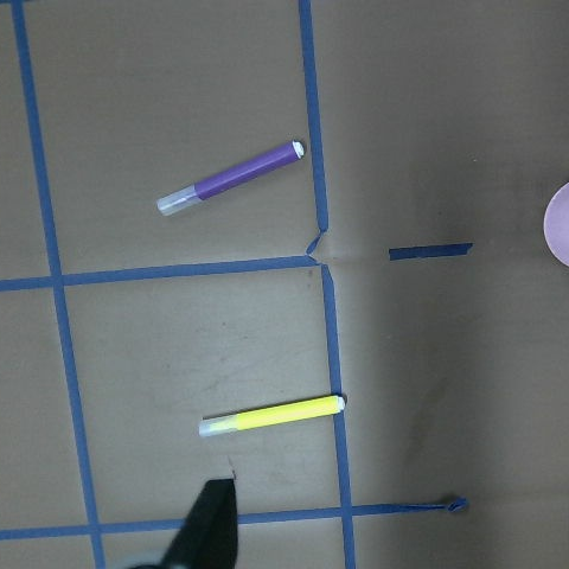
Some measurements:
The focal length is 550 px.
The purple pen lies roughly 37 centimeters from the fingertips.
